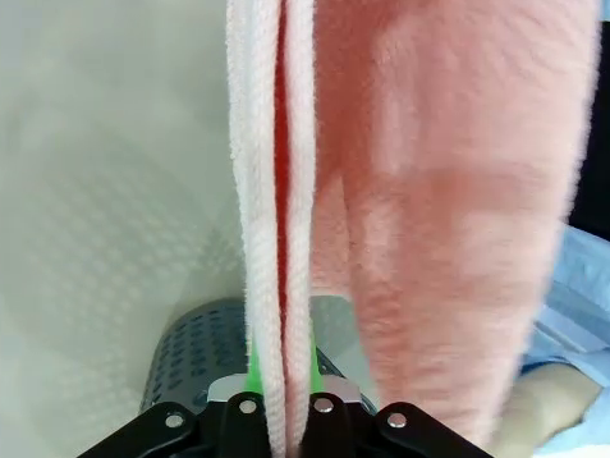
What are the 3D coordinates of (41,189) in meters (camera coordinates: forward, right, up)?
(0.437, -0.279, 0.041)

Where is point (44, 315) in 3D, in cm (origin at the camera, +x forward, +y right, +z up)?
(47.3, -30.1, -10.2)

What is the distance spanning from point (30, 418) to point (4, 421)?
4.1 centimetres

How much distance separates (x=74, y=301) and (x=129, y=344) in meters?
0.084

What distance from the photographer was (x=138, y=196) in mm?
468

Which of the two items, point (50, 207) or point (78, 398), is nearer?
point (50, 207)

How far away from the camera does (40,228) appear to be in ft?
1.467

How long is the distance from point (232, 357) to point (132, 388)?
0.237 metres

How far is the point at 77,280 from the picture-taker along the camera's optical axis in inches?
18.64

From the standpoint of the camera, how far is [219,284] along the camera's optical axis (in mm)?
520

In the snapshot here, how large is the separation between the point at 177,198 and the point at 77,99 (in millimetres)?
151

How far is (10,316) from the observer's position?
0.461 m

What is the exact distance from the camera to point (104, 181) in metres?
0.454

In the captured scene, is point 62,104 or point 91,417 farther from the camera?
point 91,417

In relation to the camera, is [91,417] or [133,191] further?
[91,417]

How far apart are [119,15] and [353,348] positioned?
0.488 m

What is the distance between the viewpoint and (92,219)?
46.1 centimetres

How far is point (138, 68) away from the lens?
1.420ft

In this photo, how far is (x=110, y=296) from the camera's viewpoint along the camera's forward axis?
0.489 metres

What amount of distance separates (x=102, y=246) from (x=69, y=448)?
305mm

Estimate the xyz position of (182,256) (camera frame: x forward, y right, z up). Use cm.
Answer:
(49.9, -13.5, -3.1)
